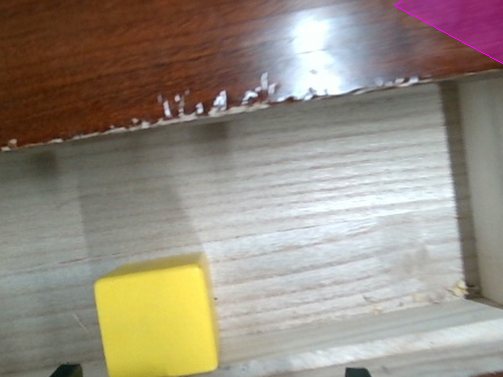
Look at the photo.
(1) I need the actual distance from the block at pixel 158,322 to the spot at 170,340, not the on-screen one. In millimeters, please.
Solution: 10 mm
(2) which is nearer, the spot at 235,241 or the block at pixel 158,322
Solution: The block at pixel 158,322
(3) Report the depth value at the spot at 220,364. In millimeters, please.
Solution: 207 mm
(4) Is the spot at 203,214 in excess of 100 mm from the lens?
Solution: Yep
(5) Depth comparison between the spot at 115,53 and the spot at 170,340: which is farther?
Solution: The spot at 170,340
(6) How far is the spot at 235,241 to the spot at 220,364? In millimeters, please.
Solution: 66 mm
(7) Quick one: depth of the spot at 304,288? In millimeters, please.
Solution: 246 mm
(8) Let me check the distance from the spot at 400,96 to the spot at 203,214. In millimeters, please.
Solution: 128 mm
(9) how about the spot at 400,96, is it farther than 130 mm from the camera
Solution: Yep
